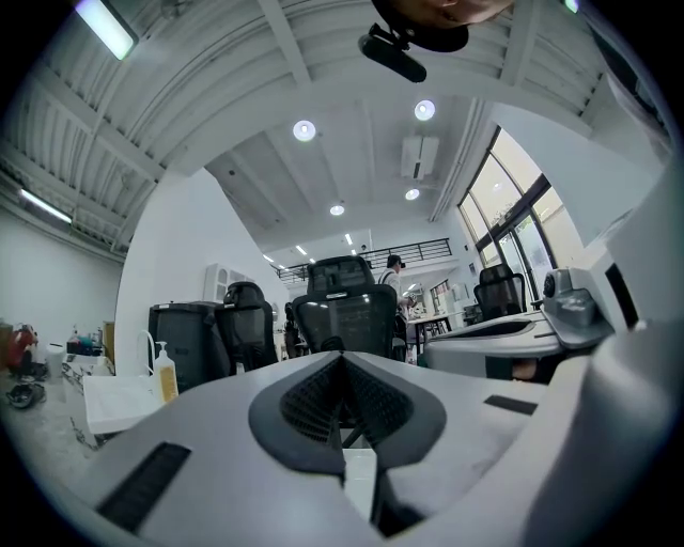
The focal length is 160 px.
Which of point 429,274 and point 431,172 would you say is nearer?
point 431,172

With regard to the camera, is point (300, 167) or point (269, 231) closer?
point (300, 167)

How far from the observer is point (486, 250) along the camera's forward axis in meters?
3.996

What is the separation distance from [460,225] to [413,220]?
189.1cm

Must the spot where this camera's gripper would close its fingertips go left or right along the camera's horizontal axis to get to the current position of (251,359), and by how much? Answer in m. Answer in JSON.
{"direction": "left", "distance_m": 0.539}

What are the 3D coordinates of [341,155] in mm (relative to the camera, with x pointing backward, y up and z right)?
(-4211, 3556, 56)

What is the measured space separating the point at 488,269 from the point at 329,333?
171.2 cm

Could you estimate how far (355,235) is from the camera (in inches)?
254.21

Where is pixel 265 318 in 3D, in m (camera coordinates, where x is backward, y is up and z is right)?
(-0.822, -0.250, -0.406)

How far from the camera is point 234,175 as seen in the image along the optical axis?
4.099 meters

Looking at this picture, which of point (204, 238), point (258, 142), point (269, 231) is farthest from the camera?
point (269, 231)

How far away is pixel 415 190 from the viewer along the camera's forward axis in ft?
16.658

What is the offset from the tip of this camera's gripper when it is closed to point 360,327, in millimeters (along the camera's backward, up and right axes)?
(-634, -205, 93)

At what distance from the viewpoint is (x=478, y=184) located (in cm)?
363.6

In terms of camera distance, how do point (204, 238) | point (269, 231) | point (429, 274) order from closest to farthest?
point (204, 238), point (429, 274), point (269, 231)

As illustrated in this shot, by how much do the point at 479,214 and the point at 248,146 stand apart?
7.127 m

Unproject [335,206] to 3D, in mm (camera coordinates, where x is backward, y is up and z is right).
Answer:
(-5644, 2450, -168)

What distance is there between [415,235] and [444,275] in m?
1.959

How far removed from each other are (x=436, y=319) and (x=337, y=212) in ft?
16.594

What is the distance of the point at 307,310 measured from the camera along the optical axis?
0.771 m

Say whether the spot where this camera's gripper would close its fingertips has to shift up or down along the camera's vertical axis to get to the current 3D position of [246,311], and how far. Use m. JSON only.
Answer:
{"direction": "down", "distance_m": 0.168}

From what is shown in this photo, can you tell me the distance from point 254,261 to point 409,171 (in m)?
5.279

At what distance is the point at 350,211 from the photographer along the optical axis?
20.699ft

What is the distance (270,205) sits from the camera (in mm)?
5629

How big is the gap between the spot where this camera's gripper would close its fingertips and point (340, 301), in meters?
0.632

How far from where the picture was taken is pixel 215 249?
7.633 ft

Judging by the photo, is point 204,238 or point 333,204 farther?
point 333,204
